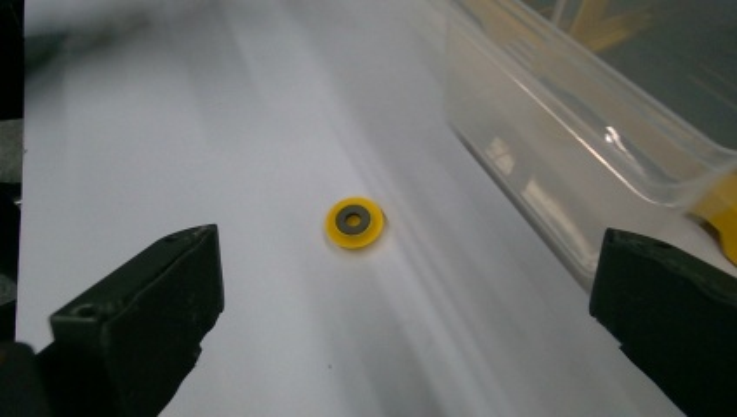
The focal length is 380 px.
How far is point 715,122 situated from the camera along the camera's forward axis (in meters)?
0.20

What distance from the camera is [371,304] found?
17.4cm

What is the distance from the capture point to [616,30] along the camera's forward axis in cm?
21.5

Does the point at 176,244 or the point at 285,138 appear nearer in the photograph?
the point at 176,244

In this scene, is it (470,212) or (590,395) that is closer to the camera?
(590,395)

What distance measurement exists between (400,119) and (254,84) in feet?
0.35

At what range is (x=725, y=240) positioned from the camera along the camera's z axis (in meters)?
0.17

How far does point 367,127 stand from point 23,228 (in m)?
0.21

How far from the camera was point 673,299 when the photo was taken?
62mm

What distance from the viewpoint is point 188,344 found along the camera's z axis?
0.07 metres

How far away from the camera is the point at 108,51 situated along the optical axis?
0.30 meters

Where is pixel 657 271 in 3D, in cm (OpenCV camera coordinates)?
(5.0, 1.1, 6.4)

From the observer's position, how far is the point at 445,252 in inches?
7.24

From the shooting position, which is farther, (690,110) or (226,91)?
(226,91)

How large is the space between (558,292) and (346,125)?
0.484 feet

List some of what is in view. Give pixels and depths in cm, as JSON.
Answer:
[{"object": "disc", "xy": [355, 225], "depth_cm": 19.3}]

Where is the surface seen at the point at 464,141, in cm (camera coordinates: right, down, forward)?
(5.7, -3.9, 21.8)

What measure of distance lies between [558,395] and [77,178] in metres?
0.28
